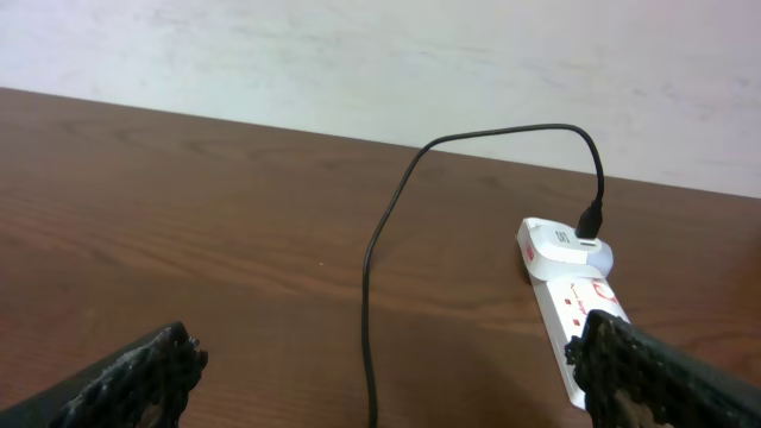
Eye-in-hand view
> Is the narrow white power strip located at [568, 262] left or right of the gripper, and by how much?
16.1 centimeters right
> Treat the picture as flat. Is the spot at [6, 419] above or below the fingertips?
below
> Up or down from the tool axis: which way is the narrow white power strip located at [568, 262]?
down
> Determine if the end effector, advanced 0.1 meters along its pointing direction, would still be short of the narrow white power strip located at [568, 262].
yes
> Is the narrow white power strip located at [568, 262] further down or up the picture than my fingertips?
up
